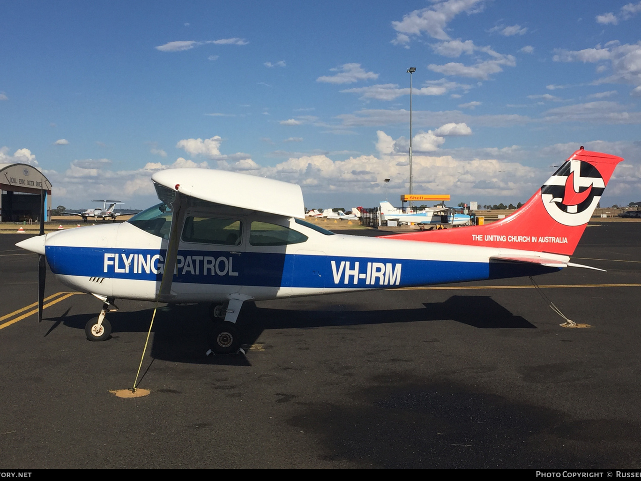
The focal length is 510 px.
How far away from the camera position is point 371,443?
13.9ft

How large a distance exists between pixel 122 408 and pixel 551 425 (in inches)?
160

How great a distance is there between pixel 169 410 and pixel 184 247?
2816mm

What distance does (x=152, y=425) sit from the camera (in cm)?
456

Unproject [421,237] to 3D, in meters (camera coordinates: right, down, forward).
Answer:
(1.71, -0.04, 8.58)

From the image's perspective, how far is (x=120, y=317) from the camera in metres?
9.38

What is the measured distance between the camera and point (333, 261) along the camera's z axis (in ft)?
25.3

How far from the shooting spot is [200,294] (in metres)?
7.33

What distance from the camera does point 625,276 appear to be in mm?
15191

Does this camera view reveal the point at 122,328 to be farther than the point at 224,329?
Yes

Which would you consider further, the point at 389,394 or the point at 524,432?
the point at 389,394

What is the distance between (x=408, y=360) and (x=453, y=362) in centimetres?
58

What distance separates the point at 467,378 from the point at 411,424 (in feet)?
5.39

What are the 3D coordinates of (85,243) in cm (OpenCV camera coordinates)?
(-341, 4, 731)

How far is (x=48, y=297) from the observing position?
1165 centimetres

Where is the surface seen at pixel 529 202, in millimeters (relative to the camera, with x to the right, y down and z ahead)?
(3616, -659, 8748)

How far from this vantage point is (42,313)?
849cm

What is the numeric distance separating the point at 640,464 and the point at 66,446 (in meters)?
4.49

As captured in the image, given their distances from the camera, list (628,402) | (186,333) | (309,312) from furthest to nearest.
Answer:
(309,312) → (186,333) → (628,402)

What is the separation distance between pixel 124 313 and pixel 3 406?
16.0 ft

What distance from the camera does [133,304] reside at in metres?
10.9

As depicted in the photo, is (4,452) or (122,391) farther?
(122,391)

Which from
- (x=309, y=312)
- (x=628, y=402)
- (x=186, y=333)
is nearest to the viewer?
(x=628, y=402)
